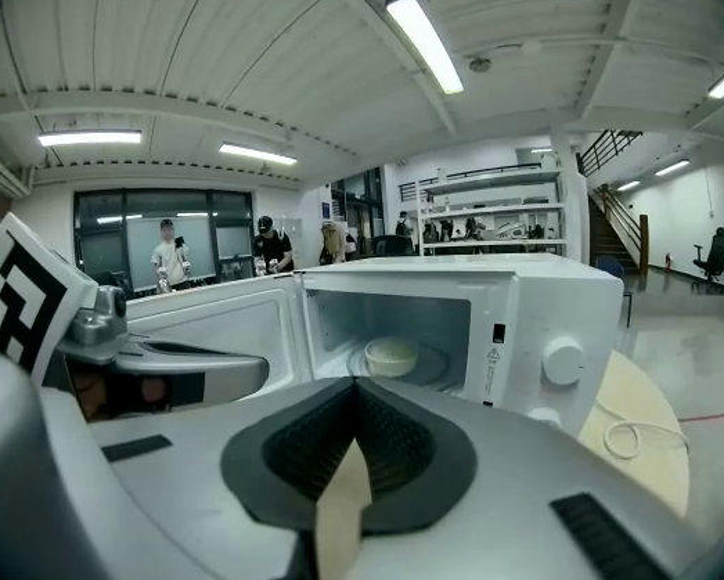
Assess if the point at 443,115 is at a larger distance from the camera than the point at 310,349.
Answer: yes
I want to know how far the point at 381,367 is from the point at 443,115. Give it in feet.
Answer: 10.5 feet
what is the distance from camera to the point at 280,208 minus the distance to the point at 381,367
Give it in feet.
Answer: 13.7 feet
What is the depth value of the point at 295,373, in feet?
Answer: 1.3 feet
How far does the camera sit from the point at 505,240, in feet?
Answer: 8.1 feet
Camera-to-point at 240,187 range, in feet?
Answer: 12.4 feet
Kindly provide the distance between the point at 295,373 and the point at 280,208. Give it in feet.
Answer: 16.4 feet
